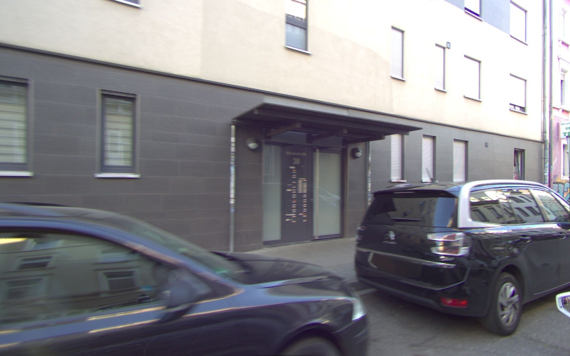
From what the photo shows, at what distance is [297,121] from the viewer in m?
6.17

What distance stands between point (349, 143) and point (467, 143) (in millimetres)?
5508

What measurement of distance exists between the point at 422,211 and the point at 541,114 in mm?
14324

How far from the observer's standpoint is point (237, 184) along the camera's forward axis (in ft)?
19.6

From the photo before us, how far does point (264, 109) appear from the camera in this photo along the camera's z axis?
15.9ft

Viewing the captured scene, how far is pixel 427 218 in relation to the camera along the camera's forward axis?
10.3ft

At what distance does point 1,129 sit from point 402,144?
345 inches

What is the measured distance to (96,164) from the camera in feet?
15.7

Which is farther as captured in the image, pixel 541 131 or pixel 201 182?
pixel 541 131

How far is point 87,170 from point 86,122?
0.75 metres

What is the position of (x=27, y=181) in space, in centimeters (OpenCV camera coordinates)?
(-385, 2, 433)

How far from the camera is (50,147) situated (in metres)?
4.45

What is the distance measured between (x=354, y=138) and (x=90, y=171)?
5.36 metres

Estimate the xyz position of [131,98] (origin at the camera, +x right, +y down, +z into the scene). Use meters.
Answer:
(-2.71, -1.37, 5.09)

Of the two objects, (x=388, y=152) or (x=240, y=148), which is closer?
(x=240, y=148)

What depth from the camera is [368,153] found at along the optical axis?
25.5ft

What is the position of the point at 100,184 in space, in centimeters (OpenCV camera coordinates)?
(-307, 7, 481)

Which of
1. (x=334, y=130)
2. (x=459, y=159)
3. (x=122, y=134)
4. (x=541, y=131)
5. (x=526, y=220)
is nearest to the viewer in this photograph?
(x=526, y=220)

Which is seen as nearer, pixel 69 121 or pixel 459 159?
pixel 69 121

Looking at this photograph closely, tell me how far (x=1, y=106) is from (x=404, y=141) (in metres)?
8.84

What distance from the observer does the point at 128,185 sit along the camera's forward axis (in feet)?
16.3

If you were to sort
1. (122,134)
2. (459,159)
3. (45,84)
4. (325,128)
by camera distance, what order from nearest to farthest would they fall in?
(45,84) → (122,134) → (325,128) → (459,159)

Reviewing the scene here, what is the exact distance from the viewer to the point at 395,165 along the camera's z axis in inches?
337
